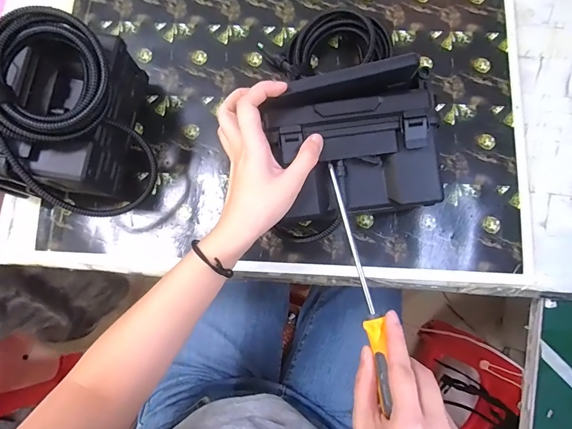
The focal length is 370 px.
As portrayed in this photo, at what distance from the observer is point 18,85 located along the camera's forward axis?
1.183 ft

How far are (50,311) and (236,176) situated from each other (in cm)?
59.4

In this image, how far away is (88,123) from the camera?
0.344 meters

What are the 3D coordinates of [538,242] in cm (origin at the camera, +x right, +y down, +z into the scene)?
(29.3, 3.3, 42.4)

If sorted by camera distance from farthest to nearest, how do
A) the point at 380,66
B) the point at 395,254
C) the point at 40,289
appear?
the point at 40,289
the point at 395,254
the point at 380,66

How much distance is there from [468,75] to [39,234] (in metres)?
0.568

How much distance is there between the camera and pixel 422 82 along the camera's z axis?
0.363 meters

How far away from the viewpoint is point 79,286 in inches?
28.75

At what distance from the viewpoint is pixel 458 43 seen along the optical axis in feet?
1.546

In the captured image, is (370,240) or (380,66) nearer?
(380,66)

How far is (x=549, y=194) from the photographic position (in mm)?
432

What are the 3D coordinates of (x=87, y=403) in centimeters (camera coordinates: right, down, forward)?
(-16.7, 16.0, 30.8)

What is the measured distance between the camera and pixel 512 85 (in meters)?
0.459

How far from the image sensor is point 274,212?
1.065 ft

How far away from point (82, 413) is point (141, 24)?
1.496 ft

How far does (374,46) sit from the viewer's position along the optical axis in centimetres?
41.8

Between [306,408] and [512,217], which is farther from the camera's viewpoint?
[306,408]

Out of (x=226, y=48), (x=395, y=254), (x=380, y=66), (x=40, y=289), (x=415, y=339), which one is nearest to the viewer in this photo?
(x=380, y=66)

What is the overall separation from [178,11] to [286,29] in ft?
0.482

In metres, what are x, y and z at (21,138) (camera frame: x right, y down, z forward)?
(-0.249, -0.072, 0.344)

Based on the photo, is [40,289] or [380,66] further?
[40,289]

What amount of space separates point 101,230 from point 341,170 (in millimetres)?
297

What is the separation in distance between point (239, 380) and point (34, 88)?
44.5cm
